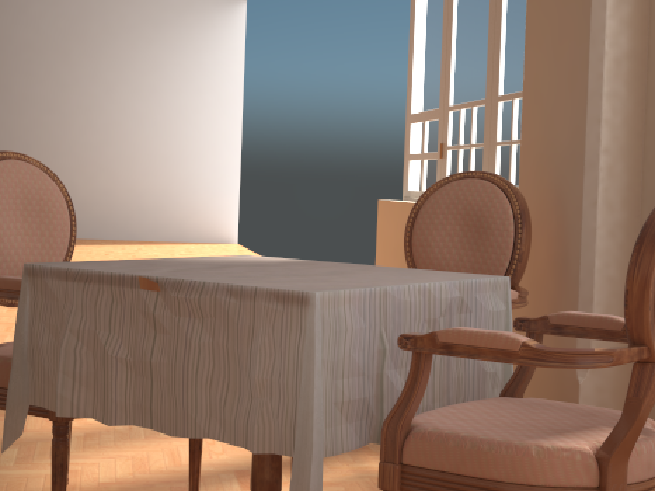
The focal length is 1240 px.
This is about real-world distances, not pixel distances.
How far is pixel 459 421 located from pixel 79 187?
1531 cm

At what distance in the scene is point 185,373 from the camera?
7.91 ft

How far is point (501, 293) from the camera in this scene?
9.32 ft

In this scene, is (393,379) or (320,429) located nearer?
(320,429)

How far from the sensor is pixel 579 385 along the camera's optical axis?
3325mm

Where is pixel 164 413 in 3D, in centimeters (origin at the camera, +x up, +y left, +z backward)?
(-33, 32, -245)

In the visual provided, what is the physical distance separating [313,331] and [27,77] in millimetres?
15497

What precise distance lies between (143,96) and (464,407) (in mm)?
15195

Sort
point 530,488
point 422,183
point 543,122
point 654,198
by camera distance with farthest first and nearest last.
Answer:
point 422,183, point 543,122, point 654,198, point 530,488

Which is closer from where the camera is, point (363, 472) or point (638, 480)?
point (638, 480)

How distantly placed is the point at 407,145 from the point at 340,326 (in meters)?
5.18

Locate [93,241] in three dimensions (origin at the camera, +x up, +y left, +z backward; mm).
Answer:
(49, 3128, -16599)

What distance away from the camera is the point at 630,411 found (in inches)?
85.4

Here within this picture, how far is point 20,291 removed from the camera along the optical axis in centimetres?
292

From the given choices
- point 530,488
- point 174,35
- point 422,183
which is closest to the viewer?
point 530,488

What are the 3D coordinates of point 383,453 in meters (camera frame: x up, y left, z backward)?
(-0.39, -0.10, -2.33)

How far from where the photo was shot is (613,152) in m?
3.30

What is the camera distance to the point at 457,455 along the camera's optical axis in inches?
88.6

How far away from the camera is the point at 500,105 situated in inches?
225

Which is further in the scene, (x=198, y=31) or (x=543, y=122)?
(x=198, y=31)

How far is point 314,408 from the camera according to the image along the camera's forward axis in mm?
2237

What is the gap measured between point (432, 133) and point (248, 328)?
15.3 feet

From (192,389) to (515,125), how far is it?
3367mm
